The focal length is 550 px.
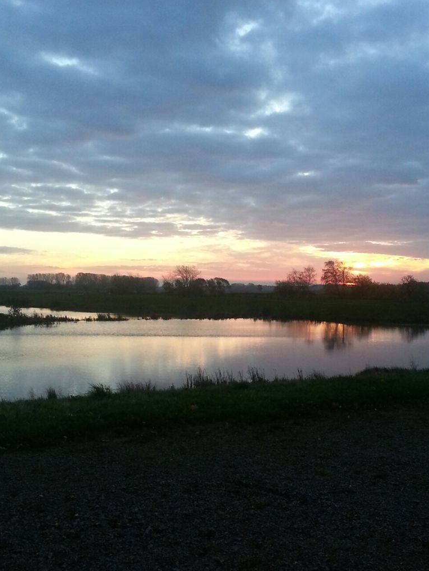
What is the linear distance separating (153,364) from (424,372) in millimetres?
9521

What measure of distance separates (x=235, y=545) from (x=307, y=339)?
2598 cm

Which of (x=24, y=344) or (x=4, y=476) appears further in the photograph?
(x=24, y=344)

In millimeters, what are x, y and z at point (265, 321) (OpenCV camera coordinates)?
(4278, 3057, 45239)

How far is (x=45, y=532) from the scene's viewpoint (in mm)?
4058

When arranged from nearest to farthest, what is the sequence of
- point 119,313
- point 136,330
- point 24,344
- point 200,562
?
point 200,562
point 24,344
point 136,330
point 119,313

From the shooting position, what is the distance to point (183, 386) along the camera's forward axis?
13.2 meters

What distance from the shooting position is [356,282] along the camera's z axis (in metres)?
76.1

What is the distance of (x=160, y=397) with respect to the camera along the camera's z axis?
925 centimetres

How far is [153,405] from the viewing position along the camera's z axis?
8.38m

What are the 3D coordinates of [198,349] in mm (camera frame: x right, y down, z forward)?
(-691, 2846, 24118)

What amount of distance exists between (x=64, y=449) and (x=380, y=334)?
29.4 meters

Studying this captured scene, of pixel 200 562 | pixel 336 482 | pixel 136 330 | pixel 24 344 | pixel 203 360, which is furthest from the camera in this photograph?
pixel 136 330

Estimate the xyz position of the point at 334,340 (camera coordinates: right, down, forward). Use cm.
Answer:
(644, 300, 2901)

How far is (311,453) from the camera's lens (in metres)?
6.12

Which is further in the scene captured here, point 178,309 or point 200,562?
point 178,309

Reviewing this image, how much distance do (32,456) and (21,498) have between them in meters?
1.34

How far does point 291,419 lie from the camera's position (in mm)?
7847

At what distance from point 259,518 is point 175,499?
0.81 meters

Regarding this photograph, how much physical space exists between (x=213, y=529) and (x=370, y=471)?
2107mm

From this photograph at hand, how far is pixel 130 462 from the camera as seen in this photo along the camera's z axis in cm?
583

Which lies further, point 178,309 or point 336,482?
point 178,309

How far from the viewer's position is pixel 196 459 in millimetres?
5901
